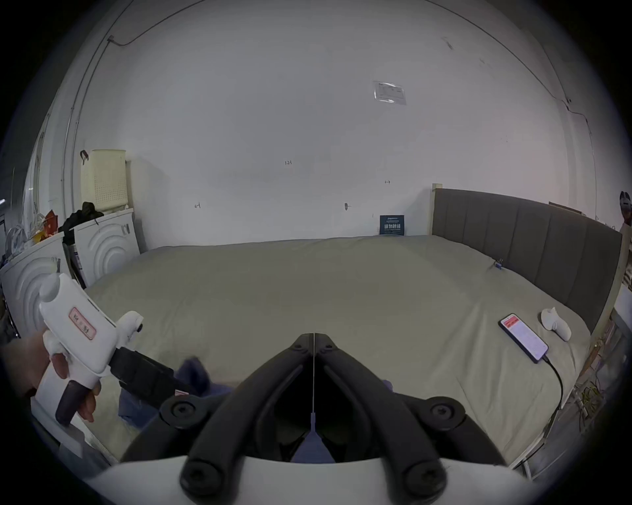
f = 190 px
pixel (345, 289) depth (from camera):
51.9 cm.
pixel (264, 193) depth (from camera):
106.1 cm.
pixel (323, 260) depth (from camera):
74.6 cm.
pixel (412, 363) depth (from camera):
26.8 cm.
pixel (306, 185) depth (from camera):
105.6 cm.
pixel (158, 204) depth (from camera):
103.6 cm.
